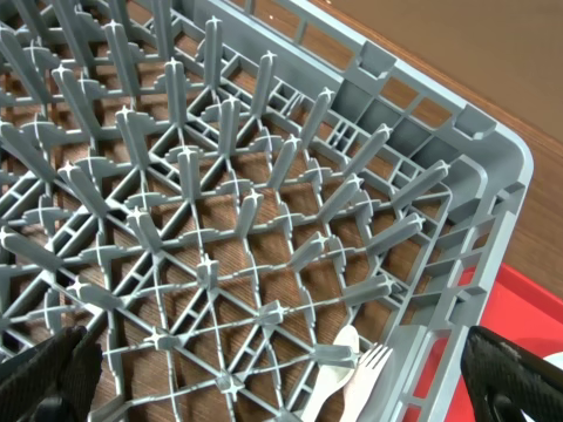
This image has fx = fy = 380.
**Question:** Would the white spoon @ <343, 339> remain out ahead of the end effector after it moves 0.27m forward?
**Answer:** No

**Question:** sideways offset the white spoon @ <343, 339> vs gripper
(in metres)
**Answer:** right 0.051

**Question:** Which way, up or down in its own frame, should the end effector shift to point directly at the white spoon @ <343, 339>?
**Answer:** down

